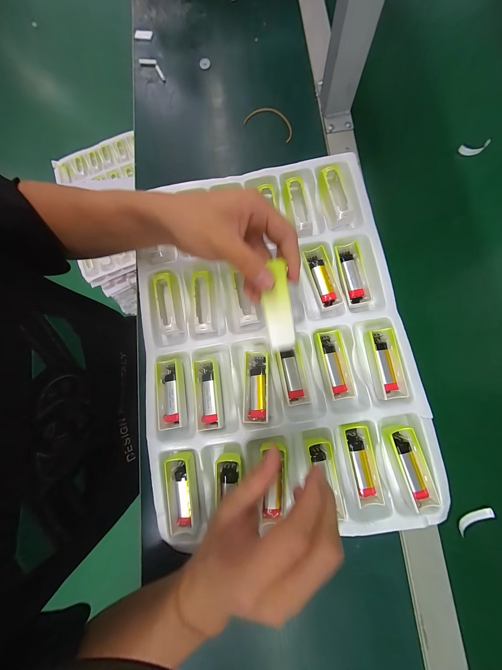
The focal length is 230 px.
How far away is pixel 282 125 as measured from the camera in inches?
14.56

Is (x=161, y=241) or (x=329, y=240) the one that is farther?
(x=329, y=240)

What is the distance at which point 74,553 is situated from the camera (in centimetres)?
23.4

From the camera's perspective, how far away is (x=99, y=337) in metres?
0.288

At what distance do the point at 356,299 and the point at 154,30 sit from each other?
0.597m

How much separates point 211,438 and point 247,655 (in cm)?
25.5

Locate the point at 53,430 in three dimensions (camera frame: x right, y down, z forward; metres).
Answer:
(-0.178, 0.086, 0.203)

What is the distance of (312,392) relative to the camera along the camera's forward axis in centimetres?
27.6

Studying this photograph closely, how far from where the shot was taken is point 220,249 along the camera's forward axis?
0.185 m

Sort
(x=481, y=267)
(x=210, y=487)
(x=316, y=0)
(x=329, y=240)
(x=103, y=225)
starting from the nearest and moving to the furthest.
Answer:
(x=103, y=225), (x=210, y=487), (x=329, y=240), (x=316, y=0), (x=481, y=267)

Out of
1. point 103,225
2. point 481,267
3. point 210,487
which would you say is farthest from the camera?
point 481,267

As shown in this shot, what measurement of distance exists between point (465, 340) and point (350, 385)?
3.005 feet

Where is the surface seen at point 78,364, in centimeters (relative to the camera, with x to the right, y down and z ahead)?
(-18.5, 3.1, 24.2)

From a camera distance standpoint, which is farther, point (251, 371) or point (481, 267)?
point (481, 267)

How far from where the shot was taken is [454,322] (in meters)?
0.877

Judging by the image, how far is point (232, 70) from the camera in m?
0.382

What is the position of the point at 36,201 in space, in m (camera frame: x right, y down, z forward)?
(-0.228, -0.142, 0.240)

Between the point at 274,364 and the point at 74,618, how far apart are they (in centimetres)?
32.7

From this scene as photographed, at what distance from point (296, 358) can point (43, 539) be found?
286 millimetres

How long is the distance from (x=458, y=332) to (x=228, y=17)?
1.113 metres

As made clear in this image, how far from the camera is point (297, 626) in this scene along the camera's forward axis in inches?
10.71

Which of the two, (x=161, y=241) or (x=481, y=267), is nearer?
(x=161, y=241)

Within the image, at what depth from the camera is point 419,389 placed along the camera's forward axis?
0.840ft
